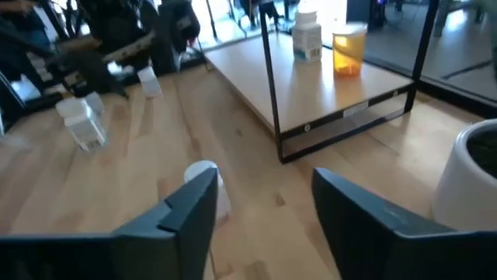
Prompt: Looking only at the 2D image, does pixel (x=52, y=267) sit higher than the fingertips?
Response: No.

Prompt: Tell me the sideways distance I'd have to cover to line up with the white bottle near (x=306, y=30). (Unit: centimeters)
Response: It comes to 6.4 centimeters to the right.

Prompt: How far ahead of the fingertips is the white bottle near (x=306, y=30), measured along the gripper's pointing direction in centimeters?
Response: Looks like 26.6 centimeters.

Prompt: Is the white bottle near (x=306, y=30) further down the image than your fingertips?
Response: No.

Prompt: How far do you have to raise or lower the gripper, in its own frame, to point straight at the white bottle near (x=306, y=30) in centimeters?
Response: 7.3 centimeters up in the wrist view.

